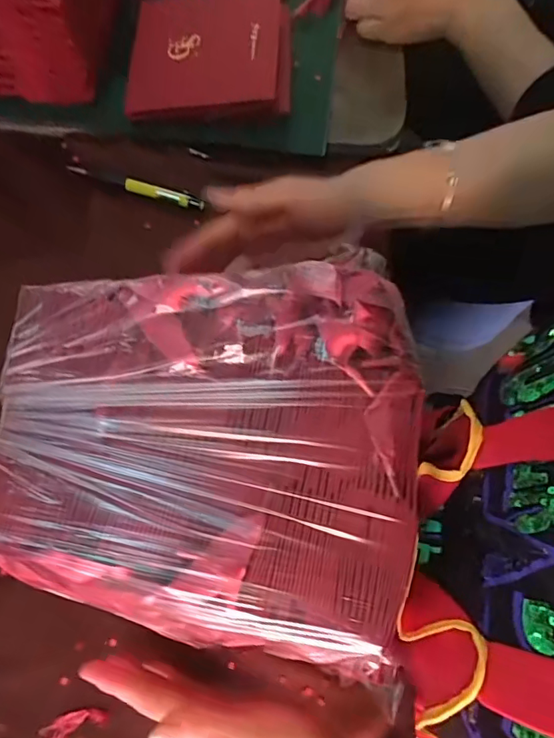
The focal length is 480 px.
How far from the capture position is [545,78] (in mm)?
489

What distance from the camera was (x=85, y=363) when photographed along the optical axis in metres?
0.26

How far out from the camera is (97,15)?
524mm

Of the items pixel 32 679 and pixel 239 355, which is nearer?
pixel 239 355

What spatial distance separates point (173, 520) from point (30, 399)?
100mm

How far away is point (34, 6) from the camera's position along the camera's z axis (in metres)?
0.42

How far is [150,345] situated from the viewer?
263 millimetres

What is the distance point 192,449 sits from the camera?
0.24 m

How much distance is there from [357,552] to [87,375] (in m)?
0.17

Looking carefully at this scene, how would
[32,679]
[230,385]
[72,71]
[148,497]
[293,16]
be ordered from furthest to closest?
[293,16] > [72,71] > [32,679] > [230,385] > [148,497]

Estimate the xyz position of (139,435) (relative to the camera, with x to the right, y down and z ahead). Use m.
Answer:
(-0.072, 0.035, 0.243)

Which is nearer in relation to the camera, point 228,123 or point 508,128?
point 508,128

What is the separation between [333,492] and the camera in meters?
0.24

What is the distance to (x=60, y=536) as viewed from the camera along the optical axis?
220 mm

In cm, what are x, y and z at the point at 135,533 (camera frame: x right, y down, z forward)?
(-7.0, 8.1, 22.4)

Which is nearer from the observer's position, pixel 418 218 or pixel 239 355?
pixel 239 355

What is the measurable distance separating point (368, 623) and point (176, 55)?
20.48 inches

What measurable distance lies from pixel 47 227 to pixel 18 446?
0.30 metres

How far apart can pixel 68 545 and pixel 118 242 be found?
0.33 metres

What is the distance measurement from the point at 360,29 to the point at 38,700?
674 mm

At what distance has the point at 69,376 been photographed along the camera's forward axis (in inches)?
9.96

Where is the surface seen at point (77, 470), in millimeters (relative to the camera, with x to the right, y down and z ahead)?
(-102, 52, 234)

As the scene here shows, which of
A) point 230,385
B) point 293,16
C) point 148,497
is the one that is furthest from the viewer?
point 293,16
